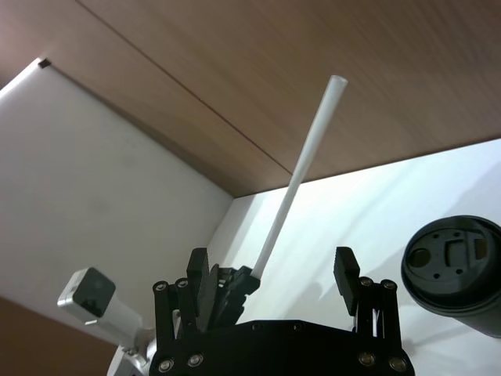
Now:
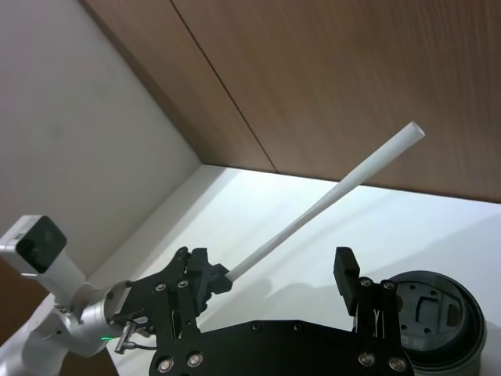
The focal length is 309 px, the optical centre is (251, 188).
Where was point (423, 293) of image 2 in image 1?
[447, 238]
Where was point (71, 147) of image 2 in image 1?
[115, 218]
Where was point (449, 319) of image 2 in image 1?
[477, 252]
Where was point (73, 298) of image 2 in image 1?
[134, 338]
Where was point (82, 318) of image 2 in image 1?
[148, 355]
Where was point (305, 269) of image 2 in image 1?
hidden
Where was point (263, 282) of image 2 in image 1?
[314, 286]
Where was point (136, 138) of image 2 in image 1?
[168, 193]
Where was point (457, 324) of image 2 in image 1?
[486, 255]
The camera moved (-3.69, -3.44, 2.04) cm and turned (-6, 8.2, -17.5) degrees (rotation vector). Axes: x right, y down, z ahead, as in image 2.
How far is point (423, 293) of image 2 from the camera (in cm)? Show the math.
Same point in image 1: (447, 238)
Lens distortion: small
With the camera's turn undone = (447, 238) rotated by (6, -8.2, 17.5) degrees = (371, 248)
Disparity in x = 371 − 423 = -52 px
Pixels from centre = 371 − 251 = 120 px
Depth = (focal length × move right − pixels from centre × move ahead) / disparity = (309 × (-3.69) − 120 × 2.04) / (-52) = (-1140.21 − 244.8) / (-52) = -1385.01 / (-52) = 26.6 cm
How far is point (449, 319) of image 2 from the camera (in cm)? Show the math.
Same point in image 1: (477, 252)
Lens distortion: small
With the camera's turn undone = (477, 252) rotated by (6, -8.2, 17.5) degrees = (390, 267)
Disparity in x = 390 − 449 = -59 px
Pixels from centre = 390 − 251 = 139 px
Depth = (focal length × move right − pixels from centre × move ahead) / disparity = (309 × (-3.69) − 139 × 2.04) / (-59) = (-1140.21 − 283.56) / (-59) = -1423.77 / (-59) = 24.1 cm
